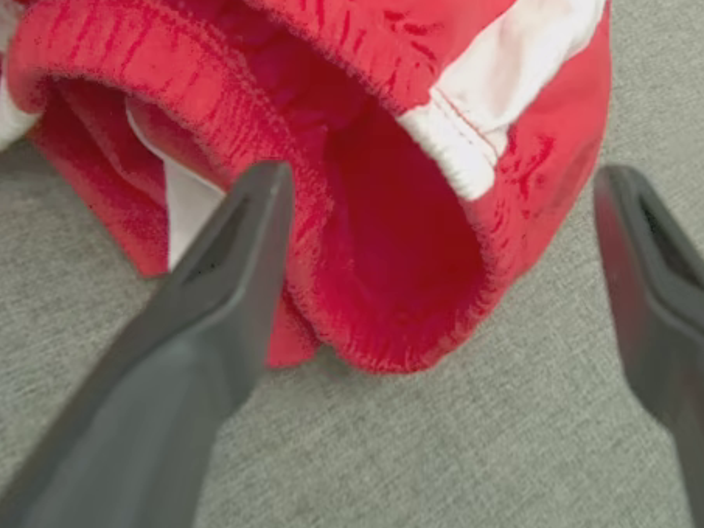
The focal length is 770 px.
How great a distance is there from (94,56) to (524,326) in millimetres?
135

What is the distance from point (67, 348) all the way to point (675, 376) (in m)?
0.122

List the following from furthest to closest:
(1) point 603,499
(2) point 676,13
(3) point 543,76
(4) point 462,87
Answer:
(2) point 676,13, (1) point 603,499, (3) point 543,76, (4) point 462,87

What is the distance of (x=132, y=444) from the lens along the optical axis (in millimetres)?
70

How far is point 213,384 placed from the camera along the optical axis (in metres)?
0.081

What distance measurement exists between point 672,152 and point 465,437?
14.2 cm

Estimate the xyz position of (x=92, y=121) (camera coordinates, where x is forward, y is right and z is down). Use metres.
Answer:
(0.162, -0.055, -0.030)

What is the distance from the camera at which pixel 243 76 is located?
0.424ft

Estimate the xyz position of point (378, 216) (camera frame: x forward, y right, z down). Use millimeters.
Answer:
(158, 6, -10)

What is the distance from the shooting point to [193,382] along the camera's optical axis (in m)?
0.077

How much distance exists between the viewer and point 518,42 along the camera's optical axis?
0.169 meters

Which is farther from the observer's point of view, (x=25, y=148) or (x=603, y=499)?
(x=603, y=499)

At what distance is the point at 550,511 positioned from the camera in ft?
0.635

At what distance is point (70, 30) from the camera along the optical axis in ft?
0.388

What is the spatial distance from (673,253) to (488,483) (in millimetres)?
115

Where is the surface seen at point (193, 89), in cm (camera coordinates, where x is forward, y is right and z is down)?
(12.3, -2.6, -2.9)

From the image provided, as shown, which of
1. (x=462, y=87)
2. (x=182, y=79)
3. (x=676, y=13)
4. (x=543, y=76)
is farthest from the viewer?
(x=676, y=13)

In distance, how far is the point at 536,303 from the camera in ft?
0.697

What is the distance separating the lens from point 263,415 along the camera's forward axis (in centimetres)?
17.1

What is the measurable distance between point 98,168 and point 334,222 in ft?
0.177
